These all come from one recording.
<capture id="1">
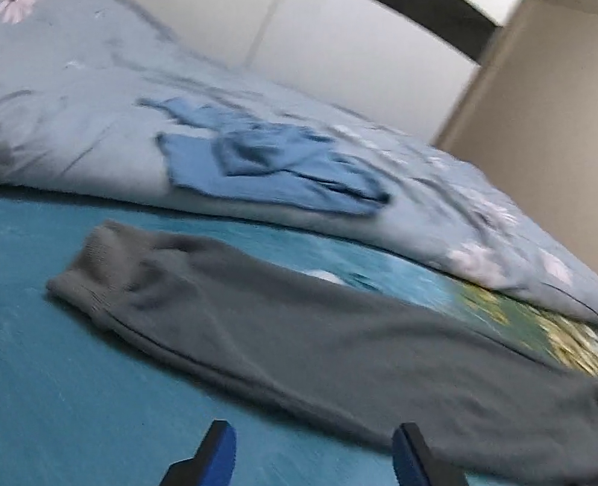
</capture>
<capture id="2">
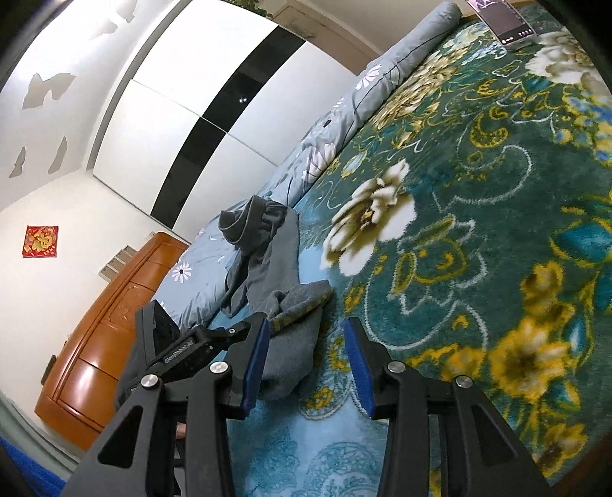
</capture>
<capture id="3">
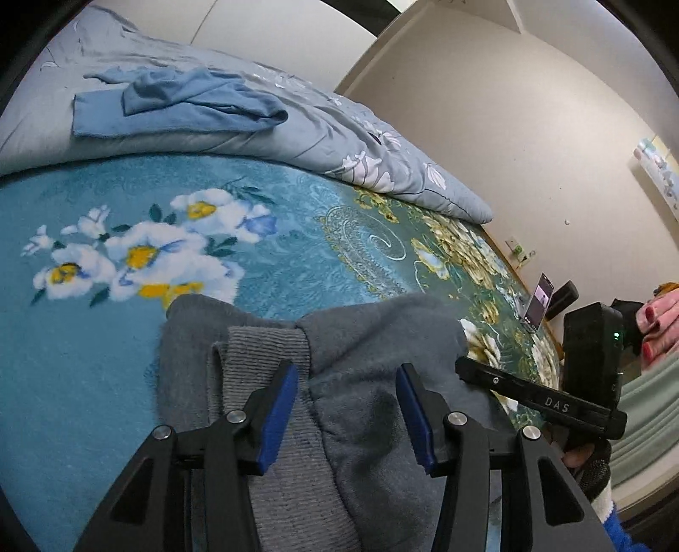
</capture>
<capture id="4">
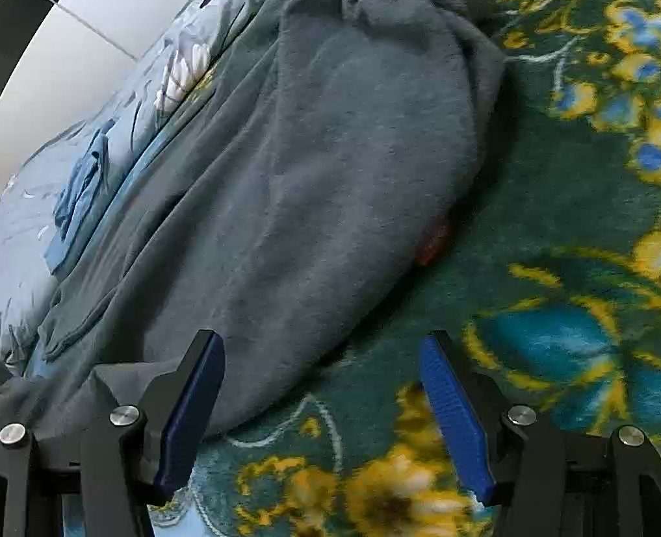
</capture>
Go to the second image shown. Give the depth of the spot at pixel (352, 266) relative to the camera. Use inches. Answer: About 9.2 in from the camera.
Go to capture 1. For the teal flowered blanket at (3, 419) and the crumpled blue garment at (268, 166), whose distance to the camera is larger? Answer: The crumpled blue garment is further away.
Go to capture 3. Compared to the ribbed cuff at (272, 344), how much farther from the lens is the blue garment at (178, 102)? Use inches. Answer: Roughly 2.8 in.
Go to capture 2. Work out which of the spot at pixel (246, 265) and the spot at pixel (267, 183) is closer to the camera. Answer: Going with the spot at pixel (246, 265).
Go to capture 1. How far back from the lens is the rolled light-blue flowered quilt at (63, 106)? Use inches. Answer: Somewhere near 13.0 in.
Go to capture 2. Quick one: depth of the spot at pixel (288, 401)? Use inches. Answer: Close to 7.9 in.
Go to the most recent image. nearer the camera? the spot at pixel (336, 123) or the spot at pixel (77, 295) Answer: the spot at pixel (336, 123)
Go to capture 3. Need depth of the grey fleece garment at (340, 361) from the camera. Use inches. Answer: 5.2 in.
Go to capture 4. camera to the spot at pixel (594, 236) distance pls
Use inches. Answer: Looks like 4.1 in.
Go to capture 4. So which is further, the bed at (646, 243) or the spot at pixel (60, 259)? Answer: The spot at pixel (60, 259) lies farther out.
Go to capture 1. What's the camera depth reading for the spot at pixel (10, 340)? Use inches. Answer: Looks like 7.0 in.
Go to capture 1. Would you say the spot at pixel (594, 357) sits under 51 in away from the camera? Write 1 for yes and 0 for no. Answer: 1
